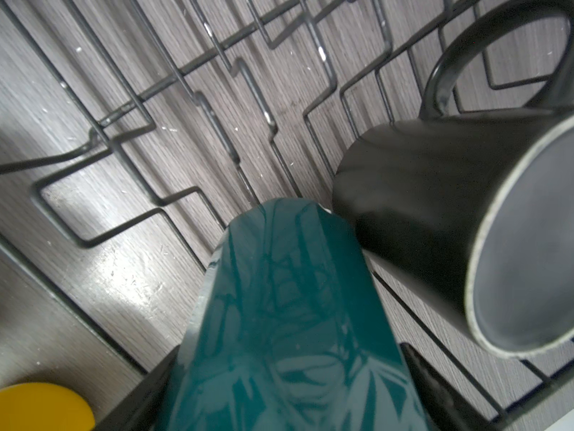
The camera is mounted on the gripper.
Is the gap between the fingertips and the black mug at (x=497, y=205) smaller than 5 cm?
No
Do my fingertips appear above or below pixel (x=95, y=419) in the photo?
Above
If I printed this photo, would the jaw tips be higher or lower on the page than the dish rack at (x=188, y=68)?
Lower
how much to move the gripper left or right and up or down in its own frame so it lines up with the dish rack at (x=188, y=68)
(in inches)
2.5 to the left, 3.8 up
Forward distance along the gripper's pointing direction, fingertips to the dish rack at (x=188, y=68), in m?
0.098
